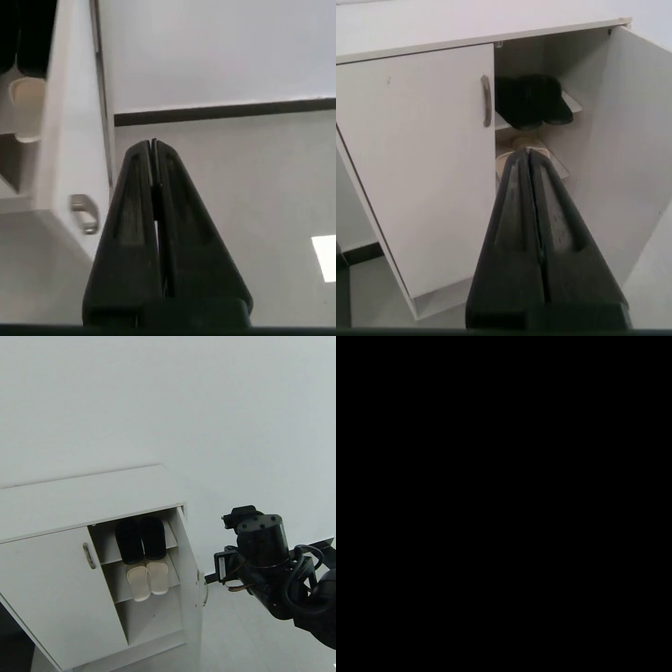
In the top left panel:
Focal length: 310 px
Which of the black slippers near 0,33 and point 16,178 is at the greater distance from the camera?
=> point 16,178
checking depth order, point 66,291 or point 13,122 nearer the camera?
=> point 13,122
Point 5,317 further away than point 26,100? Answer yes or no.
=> Yes.
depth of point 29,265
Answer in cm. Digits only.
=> 85.5
